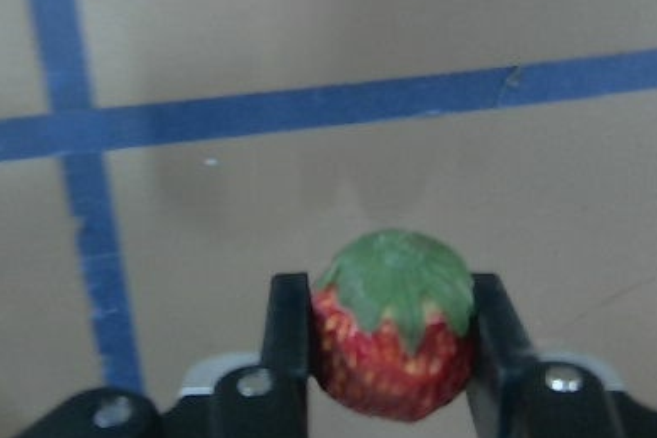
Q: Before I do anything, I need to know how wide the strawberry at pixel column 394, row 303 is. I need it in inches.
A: 1.1 in.
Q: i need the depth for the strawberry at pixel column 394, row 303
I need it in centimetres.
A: 13.5 cm.
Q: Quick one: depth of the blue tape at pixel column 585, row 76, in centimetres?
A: 17.5 cm.
